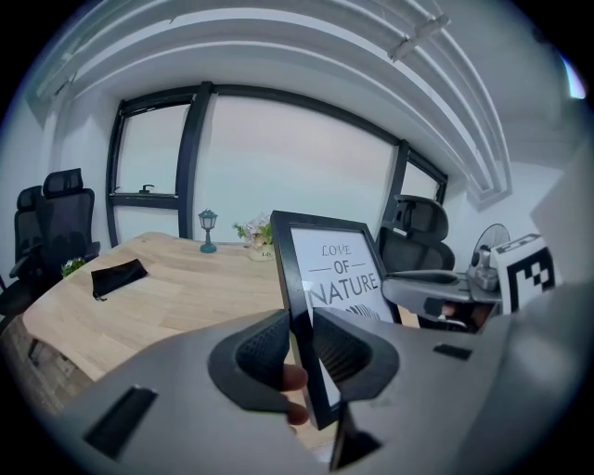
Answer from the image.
Checking: how far is the spot at (x=209, y=284) from the spot at (x=382, y=189)? Give it in centimetres. Reply in plain English.
=> Close to 140.9 centimetres.
Depth of the spot at (x=231, y=353) from the viewer? Give it in centimetres. Reply in plain English.
=> I'd say 4.8 centimetres.
the depth at the spot at (x=238, y=314)? Give it in centimetres. Reply in plain English.
=> 29.9 centimetres, roughly.
From where the camera stands, is the spot at (x=209, y=284) or the spot at (x=355, y=123) closer? Reply in plain English.
=> The spot at (x=209, y=284), I think.
How far is the spot at (x=382, y=189) from where the picture was taken? Give it in centimetres. Reply in plain English.
=> Close to 112.9 centimetres.
